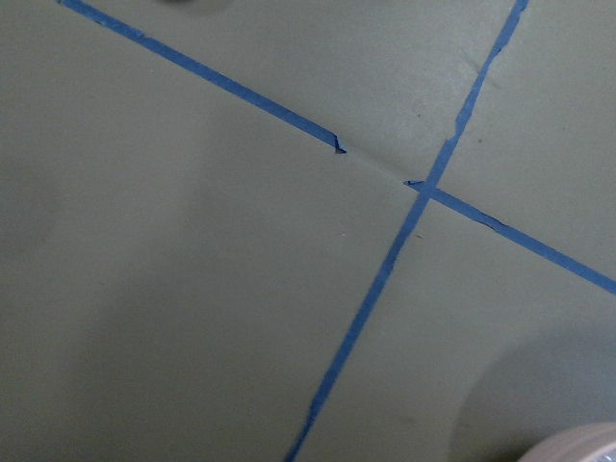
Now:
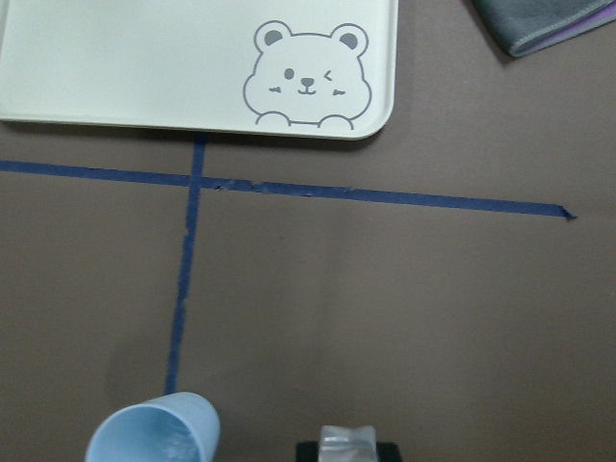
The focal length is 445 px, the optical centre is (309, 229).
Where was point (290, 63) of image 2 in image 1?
out of view
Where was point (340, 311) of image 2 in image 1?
[77, 144]
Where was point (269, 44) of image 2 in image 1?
out of view
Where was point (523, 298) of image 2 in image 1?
[258, 203]
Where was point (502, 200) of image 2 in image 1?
[283, 106]
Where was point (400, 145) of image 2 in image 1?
[211, 13]
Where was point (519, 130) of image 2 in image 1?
[330, 48]
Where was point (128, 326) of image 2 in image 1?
out of view
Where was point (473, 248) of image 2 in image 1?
[234, 138]
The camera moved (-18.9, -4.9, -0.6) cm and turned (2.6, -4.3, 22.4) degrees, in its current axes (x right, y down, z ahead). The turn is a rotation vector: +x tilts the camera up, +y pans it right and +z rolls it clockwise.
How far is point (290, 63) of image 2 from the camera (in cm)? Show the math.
In image 1: out of view, so can't triangulate
Depth ≈ 39.6 cm
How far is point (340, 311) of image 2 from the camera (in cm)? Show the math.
In image 1: (77, 144)
Lens distortion: small
Corrected for the turn = (77, 144) rotated by (-2.6, 4.3, -22.4) degrees = (108, 251)
Parallax in x = 108 - 340 = -232 px
Pixels from centre = 108 - 309 = -201 px
Depth = (focal length × move right - pixels from centre × move ahead) / parallax = (445 × (-18.9) - (-201) × (-0.6)) / (-232) = (-8410.5 - 120.6) / (-232) = -8531.1 / (-232) = 36.8 cm
